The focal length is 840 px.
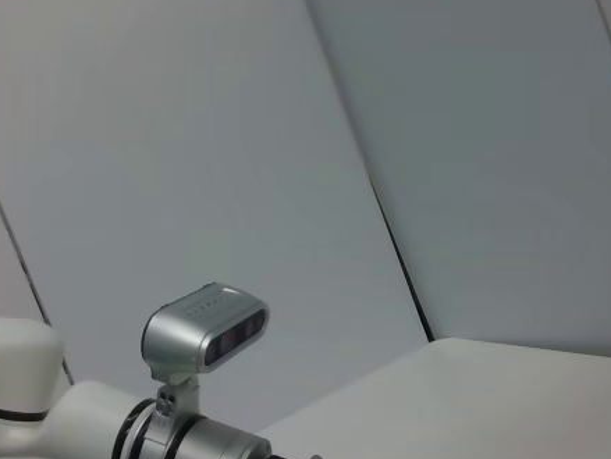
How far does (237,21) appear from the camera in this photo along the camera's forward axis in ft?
3.13

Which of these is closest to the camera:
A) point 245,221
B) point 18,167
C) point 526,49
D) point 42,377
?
point 42,377

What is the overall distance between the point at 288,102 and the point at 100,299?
0.31 metres

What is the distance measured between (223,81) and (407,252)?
30.4 cm

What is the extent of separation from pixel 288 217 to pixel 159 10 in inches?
10.78

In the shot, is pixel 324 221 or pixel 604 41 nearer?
pixel 604 41

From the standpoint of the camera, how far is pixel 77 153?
0.88m

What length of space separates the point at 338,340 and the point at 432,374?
128 millimetres

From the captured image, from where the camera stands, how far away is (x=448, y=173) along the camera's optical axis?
897 mm

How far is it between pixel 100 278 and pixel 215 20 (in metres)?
0.32

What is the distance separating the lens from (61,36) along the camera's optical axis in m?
0.87

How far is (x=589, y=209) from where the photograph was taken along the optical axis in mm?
747

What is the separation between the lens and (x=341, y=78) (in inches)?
39.34

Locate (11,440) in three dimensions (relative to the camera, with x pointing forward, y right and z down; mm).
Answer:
(506, -175, 126)

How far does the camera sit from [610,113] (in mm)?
686

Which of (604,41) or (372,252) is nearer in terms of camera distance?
(604,41)

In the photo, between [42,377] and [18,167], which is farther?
[18,167]

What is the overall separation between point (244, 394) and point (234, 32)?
410 millimetres

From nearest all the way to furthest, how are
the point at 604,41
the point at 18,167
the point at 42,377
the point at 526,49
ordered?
the point at 42,377
the point at 604,41
the point at 526,49
the point at 18,167

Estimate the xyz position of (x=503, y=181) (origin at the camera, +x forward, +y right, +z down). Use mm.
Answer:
(828, 192, -47)

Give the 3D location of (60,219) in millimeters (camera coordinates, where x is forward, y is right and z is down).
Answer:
(871, -255, -11)

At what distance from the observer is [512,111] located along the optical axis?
77.7 cm

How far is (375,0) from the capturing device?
88.5 centimetres
